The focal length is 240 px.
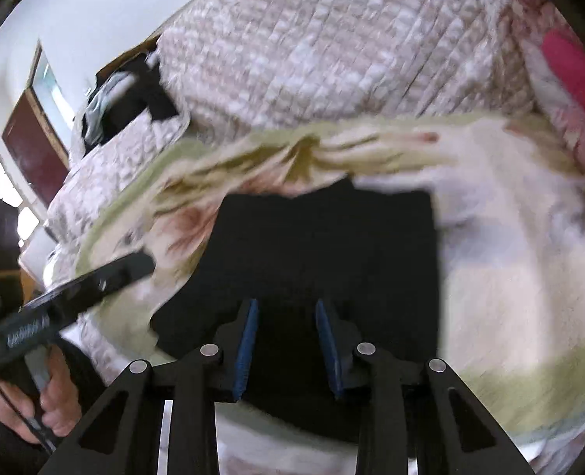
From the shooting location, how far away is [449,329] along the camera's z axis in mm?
120

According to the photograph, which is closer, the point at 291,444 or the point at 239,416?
the point at 291,444

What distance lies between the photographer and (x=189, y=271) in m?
0.248

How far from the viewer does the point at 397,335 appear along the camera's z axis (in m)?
0.121

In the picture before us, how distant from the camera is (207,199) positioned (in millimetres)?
384

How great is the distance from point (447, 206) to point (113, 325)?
40.3cm

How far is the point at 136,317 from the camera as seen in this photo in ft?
0.737

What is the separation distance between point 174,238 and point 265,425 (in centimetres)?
29.6

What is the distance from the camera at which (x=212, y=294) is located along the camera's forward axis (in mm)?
169

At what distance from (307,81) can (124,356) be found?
554mm

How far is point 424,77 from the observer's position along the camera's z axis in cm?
32.5

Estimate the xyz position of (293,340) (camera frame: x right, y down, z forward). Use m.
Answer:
(0.001, 0.061, 0.133)

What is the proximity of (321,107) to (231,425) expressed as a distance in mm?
520

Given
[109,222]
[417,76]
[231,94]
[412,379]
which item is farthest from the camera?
[231,94]

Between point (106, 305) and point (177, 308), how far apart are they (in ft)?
0.640

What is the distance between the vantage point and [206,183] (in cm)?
40.2

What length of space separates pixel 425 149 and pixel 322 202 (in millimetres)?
177

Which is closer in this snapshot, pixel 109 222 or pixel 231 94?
pixel 109 222

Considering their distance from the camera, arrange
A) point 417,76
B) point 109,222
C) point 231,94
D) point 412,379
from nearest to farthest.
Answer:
point 412,379 → point 417,76 → point 109,222 → point 231,94

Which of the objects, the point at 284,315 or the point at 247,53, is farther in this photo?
the point at 247,53

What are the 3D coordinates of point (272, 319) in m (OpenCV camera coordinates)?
(-0.013, 0.052, 0.145)

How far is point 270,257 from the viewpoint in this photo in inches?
7.06

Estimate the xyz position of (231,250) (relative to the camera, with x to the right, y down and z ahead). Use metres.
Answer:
(-0.051, 0.011, 0.196)
